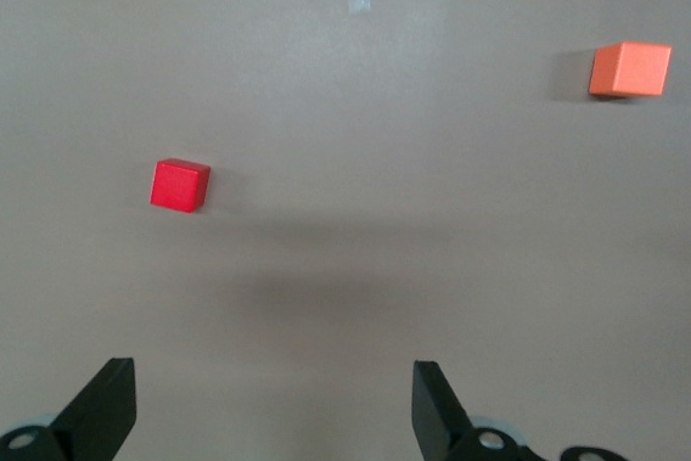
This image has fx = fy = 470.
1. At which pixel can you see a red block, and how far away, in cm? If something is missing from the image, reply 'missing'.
(180, 185), 50.9 cm
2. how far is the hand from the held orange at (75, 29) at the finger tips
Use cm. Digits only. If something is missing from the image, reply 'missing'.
missing
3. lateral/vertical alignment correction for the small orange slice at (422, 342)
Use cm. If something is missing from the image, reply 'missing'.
missing
